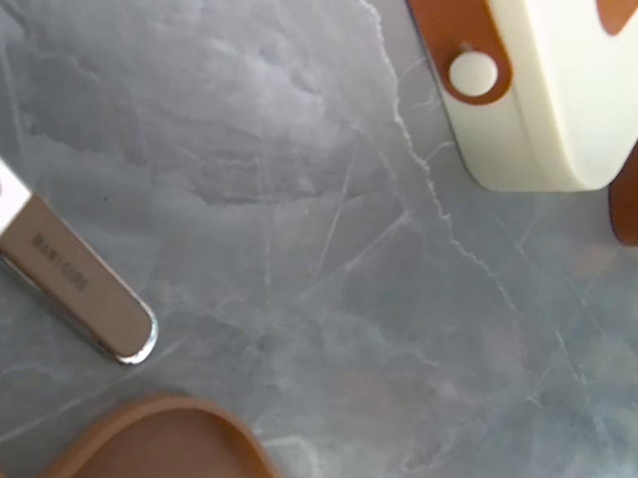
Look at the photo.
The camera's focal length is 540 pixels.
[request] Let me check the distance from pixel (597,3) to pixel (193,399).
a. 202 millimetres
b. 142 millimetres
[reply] b.
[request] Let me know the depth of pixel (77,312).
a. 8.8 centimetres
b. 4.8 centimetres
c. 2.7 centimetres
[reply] a.
